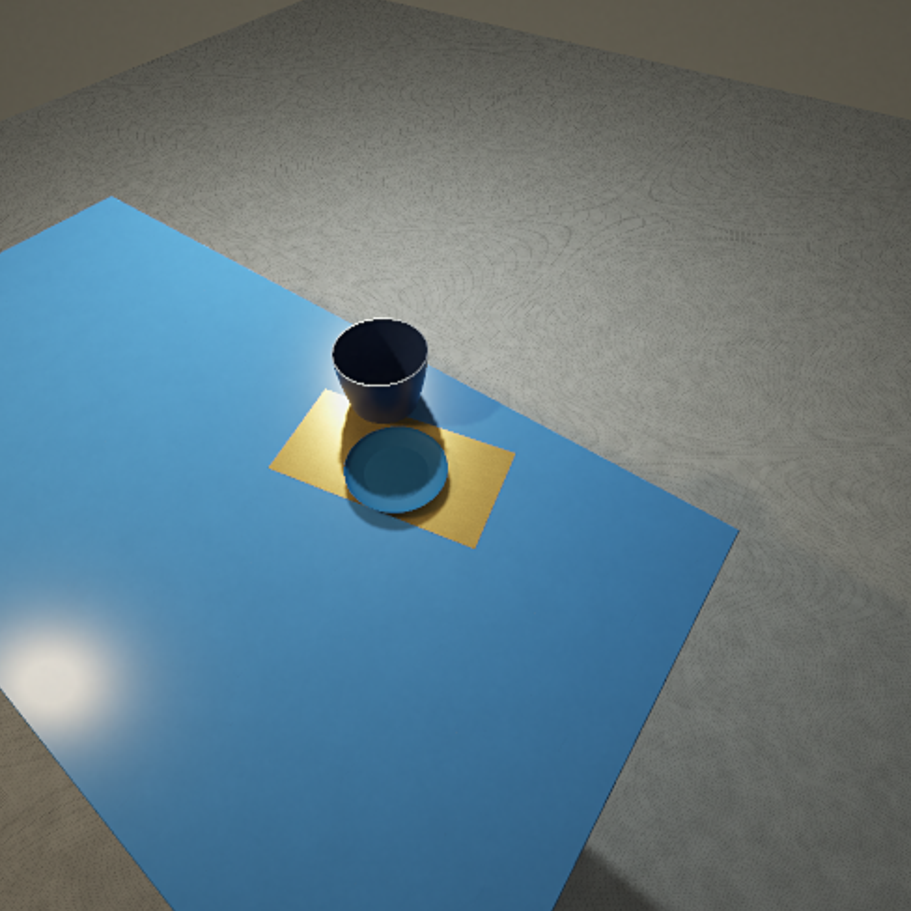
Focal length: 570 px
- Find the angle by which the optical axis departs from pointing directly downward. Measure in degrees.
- around 36°
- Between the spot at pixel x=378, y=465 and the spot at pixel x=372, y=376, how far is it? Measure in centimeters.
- around 23.9 cm
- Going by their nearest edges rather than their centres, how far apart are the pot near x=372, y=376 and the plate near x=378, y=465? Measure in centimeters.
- around 2.0 cm
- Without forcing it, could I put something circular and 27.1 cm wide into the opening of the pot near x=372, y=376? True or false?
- false
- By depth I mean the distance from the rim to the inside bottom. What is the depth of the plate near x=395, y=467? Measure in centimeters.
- around 1.8 cm
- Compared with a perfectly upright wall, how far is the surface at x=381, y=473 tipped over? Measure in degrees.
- around 90°
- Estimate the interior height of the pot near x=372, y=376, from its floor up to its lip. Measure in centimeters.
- around 13.4 cm
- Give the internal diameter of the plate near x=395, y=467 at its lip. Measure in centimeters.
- around 19.6 cm
